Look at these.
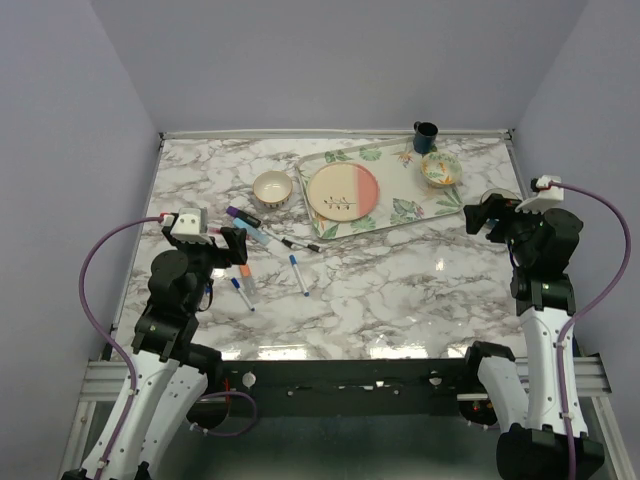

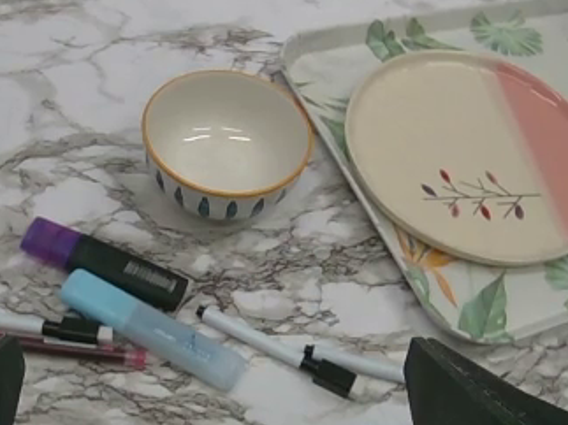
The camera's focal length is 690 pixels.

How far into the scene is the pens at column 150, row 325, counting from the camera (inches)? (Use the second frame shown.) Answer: 15.5 inches
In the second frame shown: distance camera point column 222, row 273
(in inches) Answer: 17.5 inches
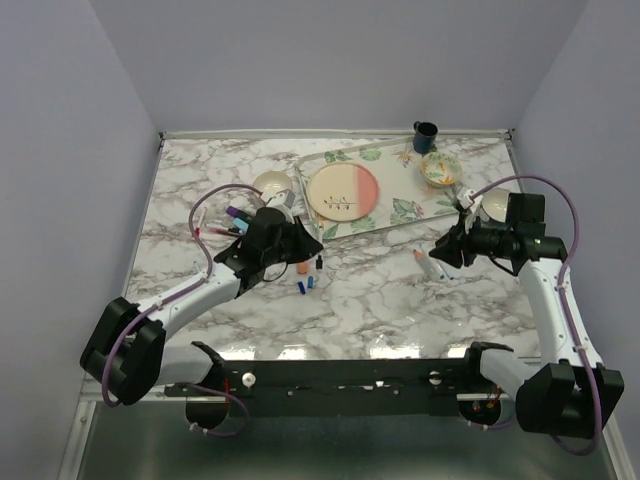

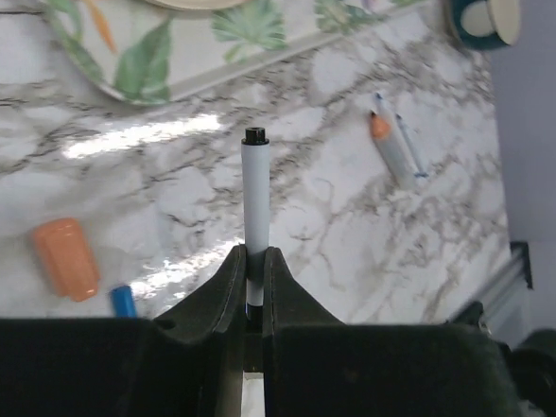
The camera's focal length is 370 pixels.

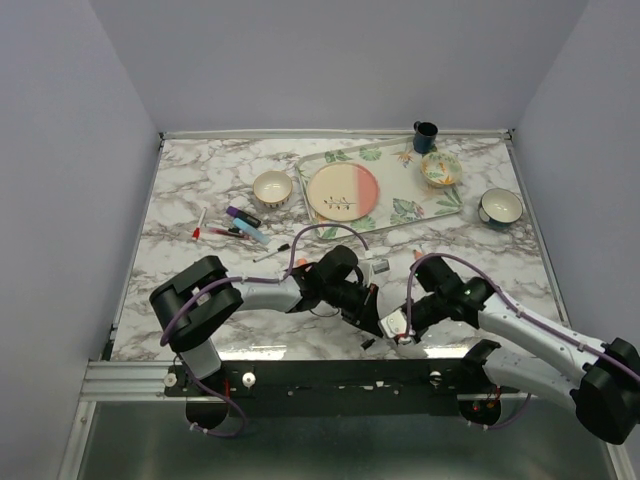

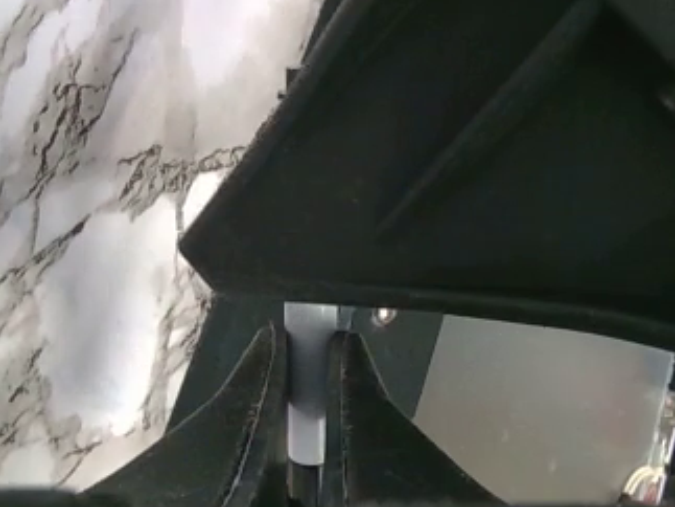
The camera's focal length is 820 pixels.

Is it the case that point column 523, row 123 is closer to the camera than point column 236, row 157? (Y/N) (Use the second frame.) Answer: N
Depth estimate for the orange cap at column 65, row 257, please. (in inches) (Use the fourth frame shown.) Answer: 7.7 inches
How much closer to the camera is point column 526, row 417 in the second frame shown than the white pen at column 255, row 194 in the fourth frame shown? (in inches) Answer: 1.1 inches
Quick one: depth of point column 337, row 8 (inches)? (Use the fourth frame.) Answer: 13.7 inches
